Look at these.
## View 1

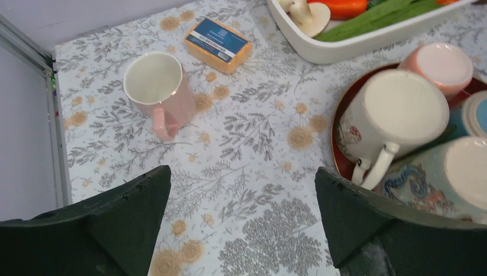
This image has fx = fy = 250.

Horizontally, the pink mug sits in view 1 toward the right.
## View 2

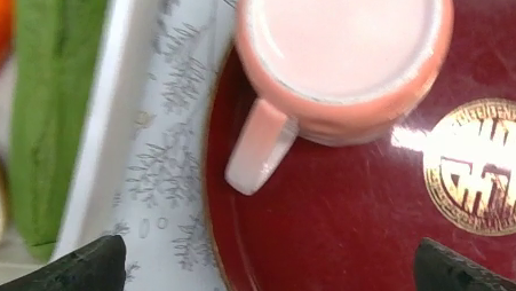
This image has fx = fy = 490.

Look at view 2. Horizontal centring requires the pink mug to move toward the left.
